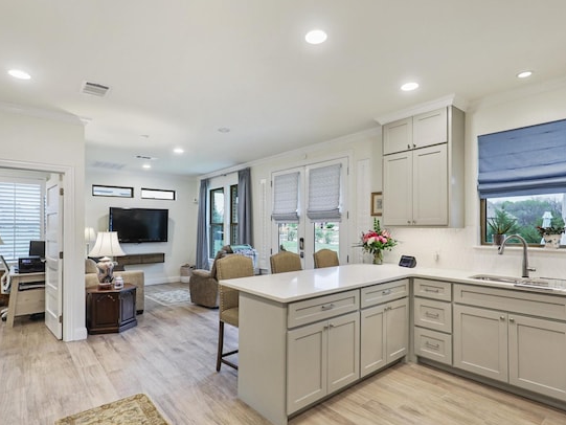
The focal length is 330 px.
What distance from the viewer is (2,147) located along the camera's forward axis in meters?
3.63

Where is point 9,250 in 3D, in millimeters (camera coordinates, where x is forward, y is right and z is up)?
(6199, -5247, -740)

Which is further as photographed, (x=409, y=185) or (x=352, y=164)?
(x=352, y=164)

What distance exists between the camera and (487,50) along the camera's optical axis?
2605 millimetres

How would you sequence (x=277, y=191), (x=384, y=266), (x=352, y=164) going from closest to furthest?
(x=384, y=266) → (x=352, y=164) → (x=277, y=191)

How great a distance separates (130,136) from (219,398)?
397 cm

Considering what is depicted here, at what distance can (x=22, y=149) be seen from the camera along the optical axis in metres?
3.75

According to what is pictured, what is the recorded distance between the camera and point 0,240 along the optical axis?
5491 mm

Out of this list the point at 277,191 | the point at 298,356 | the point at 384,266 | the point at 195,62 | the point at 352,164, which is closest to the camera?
the point at 298,356

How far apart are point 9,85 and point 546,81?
5103 mm

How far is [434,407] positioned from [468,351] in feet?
2.36

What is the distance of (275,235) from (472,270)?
3.40 metres

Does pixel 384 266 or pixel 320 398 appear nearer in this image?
pixel 320 398

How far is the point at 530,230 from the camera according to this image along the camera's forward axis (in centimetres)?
326

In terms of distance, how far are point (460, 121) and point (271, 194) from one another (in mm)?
3450

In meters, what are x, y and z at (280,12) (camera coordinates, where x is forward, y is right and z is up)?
(2.14, -0.01, 1.27)

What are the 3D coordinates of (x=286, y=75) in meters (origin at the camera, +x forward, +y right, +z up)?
(3.01, 0.03, 1.23)

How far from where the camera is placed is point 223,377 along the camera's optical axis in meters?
3.02

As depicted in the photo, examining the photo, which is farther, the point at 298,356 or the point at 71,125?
the point at 71,125

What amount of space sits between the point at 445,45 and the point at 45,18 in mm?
2808

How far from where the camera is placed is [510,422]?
233cm

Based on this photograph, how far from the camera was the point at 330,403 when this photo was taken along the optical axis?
2551 mm

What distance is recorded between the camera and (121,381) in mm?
2914
